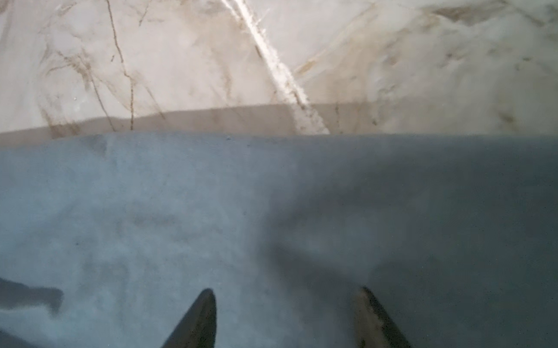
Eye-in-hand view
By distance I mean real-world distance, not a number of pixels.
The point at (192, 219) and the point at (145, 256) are 1 inch apart.
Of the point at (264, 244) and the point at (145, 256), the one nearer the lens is the point at (264, 244).
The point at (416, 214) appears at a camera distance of 4 inches.
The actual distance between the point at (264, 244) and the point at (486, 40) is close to 4 inches.
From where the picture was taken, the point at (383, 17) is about 4 inches away.
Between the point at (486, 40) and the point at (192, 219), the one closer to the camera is the point at (486, 40).
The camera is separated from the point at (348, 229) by 4 inches.
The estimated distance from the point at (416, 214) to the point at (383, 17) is 3 inches.
